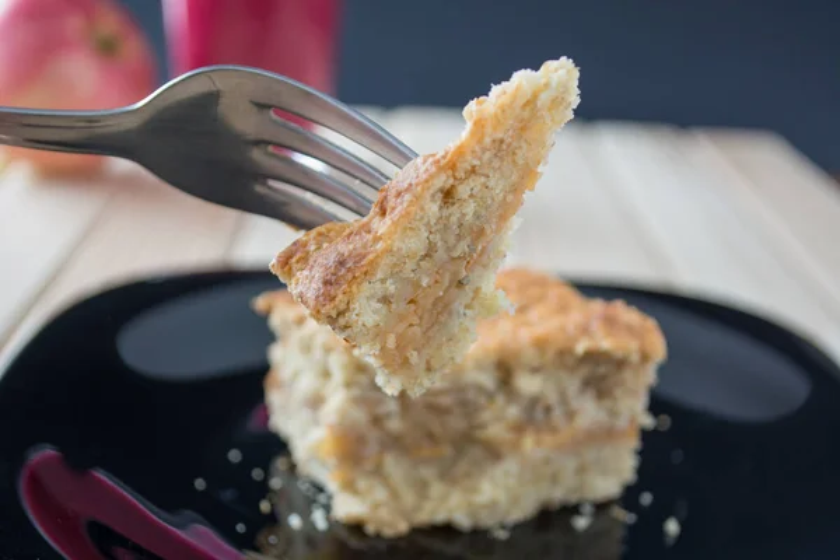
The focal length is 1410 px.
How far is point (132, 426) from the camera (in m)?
0.29
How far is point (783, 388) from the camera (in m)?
0.31
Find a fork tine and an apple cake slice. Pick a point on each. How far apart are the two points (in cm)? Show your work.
Fork tine: pixel (328, 115), depth ≈ 24.2 cm
Apple cake slice: pixel (473, 417), depth ≈ 29.0 cm
Offset across the image ≈ 6.3 cm
Depth offset = 29.0 − 24.2 = 4.8 cm
Straight-line distance = √(offset across the image² + depth offset²) = √(6.3² + 4.8²) = 7.9 cm
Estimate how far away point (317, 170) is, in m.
0.25
